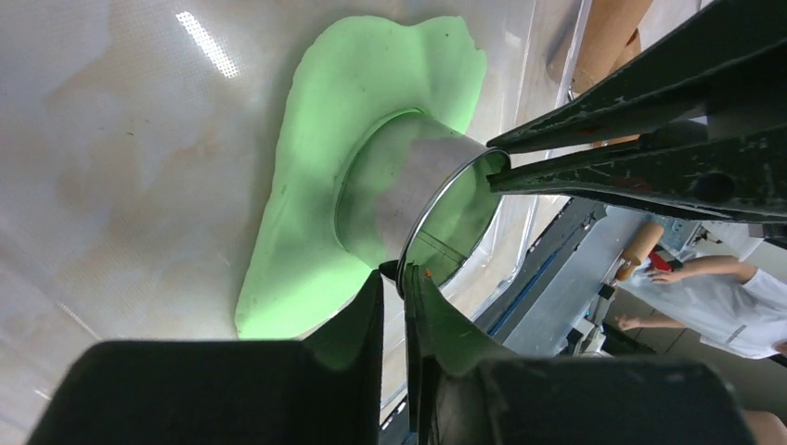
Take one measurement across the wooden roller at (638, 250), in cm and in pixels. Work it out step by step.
Actual span ≈ 14.4 cm
Opposite edges: (616, 278), (658, 225)
Apparent span = √((658 - 616)² + (278 - 225)²) = 68 px
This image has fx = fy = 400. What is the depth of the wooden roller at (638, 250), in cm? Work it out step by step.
Depth = focal length × actual span / apparent span = 400 × 14.4 / 68 = 84.7 cm
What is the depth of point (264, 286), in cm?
14.5
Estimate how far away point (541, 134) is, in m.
0.137
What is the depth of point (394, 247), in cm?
13.8
